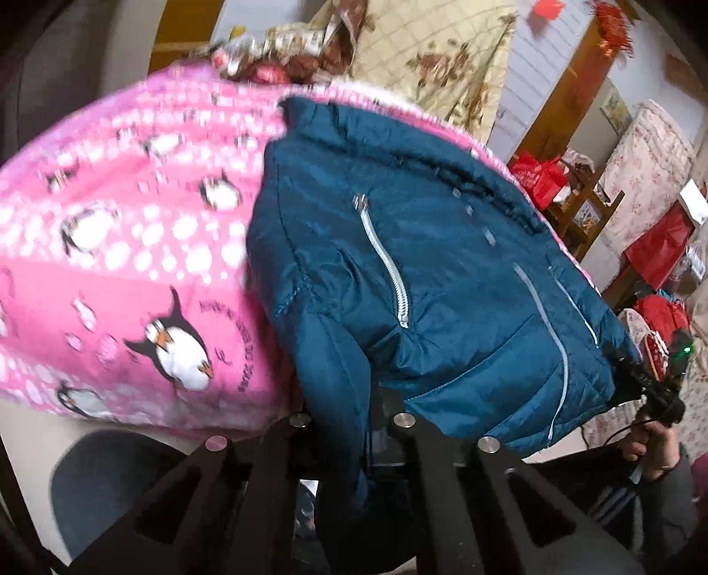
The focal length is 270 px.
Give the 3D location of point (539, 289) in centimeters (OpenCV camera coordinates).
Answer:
(20.4, -0.9, 25.0)

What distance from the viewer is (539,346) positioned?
17.5 cm

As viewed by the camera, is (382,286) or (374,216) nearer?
(382,286)

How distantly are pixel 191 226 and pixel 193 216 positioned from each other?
0.01m

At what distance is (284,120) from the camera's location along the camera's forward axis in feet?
1.26

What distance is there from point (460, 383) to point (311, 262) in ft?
0.35

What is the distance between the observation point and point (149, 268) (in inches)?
5.05

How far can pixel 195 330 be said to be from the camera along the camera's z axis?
0.404 ft

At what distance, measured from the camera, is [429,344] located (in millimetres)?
142

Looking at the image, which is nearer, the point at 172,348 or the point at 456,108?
the point at 172,348

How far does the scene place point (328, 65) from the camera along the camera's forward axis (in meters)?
0.78

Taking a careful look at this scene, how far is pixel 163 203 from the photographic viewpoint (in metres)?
0.16

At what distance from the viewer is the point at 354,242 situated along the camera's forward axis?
0.581 ft

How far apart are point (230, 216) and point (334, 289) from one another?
0.11m

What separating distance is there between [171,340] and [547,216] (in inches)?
64.47

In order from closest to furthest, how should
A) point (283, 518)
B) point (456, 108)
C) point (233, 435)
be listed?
point (283, 518), point (233, 435), point (456, 108)

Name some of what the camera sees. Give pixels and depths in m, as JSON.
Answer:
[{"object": "pink penguin-print blanket", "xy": [132, 247], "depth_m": 0.130}, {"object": "dark teal padded jacket", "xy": [424, 274], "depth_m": 0.184}]

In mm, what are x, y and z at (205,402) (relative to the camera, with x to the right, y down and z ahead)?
(-84, 60, 130)
